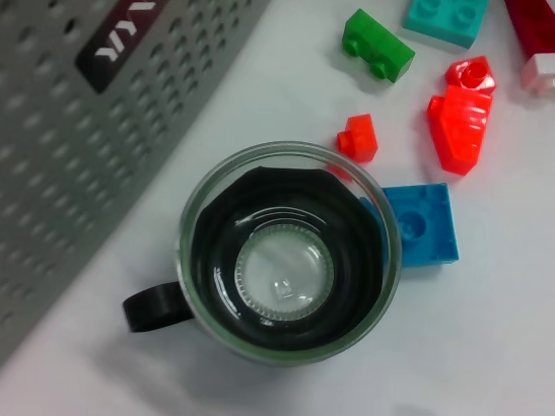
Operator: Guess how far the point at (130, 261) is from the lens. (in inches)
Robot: Roughly 9.9 inches.
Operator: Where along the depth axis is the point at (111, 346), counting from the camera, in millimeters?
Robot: Roughly 242 millimeters.
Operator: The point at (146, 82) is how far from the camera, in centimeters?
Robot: Roughly 19.4 centimeters.
